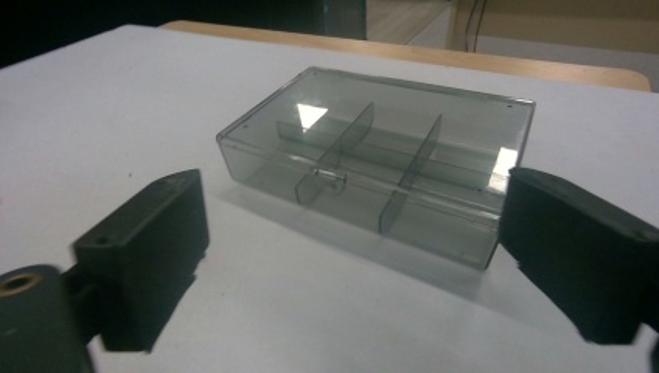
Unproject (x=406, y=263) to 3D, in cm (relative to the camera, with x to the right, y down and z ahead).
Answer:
(4.5, 4.5, 19.7)

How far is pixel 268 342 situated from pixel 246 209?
0.331 feet

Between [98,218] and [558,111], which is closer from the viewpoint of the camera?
[98,218]

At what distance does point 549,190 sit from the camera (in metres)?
0.081

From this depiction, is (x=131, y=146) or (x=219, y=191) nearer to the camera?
(x=219, y=191)

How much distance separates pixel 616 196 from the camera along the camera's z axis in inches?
8.72

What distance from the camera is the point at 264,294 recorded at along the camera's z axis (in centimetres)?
19.0

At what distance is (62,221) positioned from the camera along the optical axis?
0.249 meters

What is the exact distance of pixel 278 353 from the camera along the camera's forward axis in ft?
0.540

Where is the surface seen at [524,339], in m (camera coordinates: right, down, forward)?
(0.093, 0.073, 0.159)

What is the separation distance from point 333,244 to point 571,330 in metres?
0.129

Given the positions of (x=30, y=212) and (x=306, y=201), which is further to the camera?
(x=30, y=212)

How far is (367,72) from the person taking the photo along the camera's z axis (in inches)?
15.71

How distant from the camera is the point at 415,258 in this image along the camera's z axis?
199 millimetres

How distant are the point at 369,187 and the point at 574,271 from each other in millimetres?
125

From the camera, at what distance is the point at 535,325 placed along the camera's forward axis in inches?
6.44

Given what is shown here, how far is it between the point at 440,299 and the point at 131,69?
0.496 metres

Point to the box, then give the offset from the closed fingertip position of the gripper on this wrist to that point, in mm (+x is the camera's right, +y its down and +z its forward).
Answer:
(381, 159), offset (33, -28, 158)
